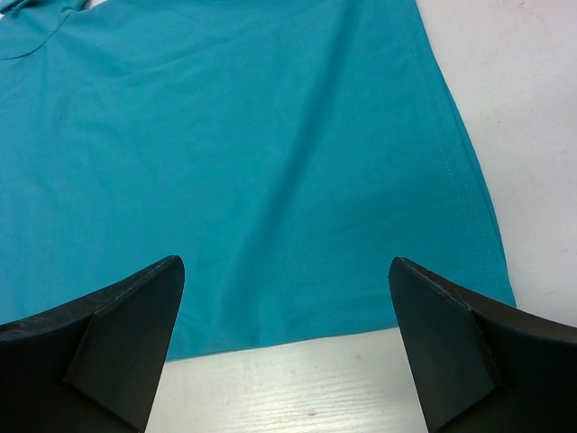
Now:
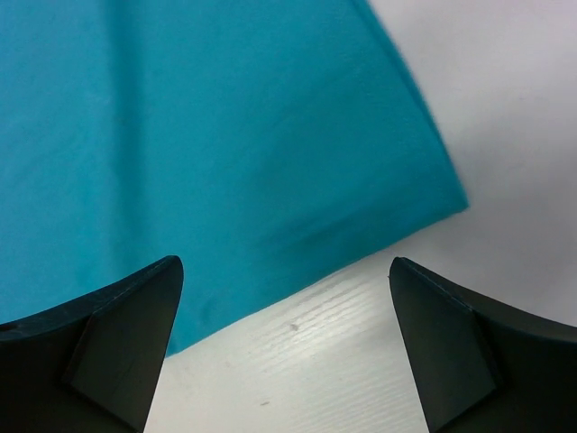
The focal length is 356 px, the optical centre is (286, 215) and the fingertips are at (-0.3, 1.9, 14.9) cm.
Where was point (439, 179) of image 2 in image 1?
[499, 282]
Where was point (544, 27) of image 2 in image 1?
out of view
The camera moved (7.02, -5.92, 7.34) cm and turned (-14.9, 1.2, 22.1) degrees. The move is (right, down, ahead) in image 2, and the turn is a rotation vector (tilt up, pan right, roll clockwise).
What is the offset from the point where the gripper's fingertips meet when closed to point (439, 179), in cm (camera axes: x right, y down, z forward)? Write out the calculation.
In image 1: (499, 282)
Lens distortion: small
Corrected for the turn = (499, 282) rotated by (14.9, -1.2, -22.1) degrees = (484, 107)
Shift in y = 107 - 179 = -72 px
Pixels from centre = 107 - 215 = -108 px
Depth = (focal length * move down - pixels from centre * move ahead) / shift = (356 * (-5.92) - (-108) * 7.34) / (-72) = (-2107.52 - (-792.72)) / (-72) = -1314.8 / (-72) = 18.3 cm
Right of the camera = (x - centre x) * depth / focal length = (439 - 286) * 18.3 / 356 = 7.9 cm
Down from the camera = (y - centre y) * depth / focal length = (179 - 215) * 18.3 / 356 = -1.9 cm
From the fingertips = (right, down, depth) - fingertips = (7.9, -1.9, 18.3) - (-0.3, 1.9, 14.9) = (8.2, -3.8, 3.4) cm
Between the fingers? no
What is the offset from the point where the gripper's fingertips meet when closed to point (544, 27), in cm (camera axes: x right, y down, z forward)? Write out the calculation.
In image 1: out of view, so can't triangulate
Depth ≈ 15.4 cm
Right of the camera ≈ 11.3 cm
Down from the camera ≈ -8.2 cm
From the fingertips = (right, down, depth) - fingertips = (11.3, -8.2, 15.4) - (-0.3, 1.9, 14.9) = (11.6, -10.1, 0.5) cm
Between the fingers? no
